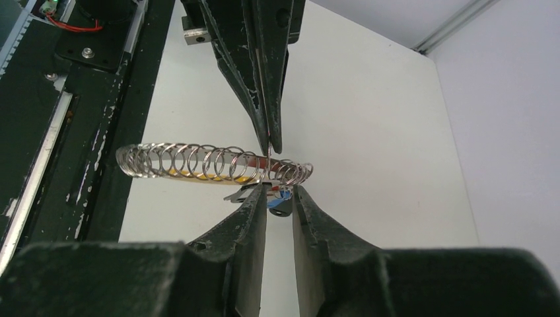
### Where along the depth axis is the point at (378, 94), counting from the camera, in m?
It's 0.651 m away.

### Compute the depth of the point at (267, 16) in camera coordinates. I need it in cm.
14.2 cm, roughly.

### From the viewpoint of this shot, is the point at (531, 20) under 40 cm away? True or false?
False.

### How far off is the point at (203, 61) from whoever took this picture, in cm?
Close to 46.7 cm.

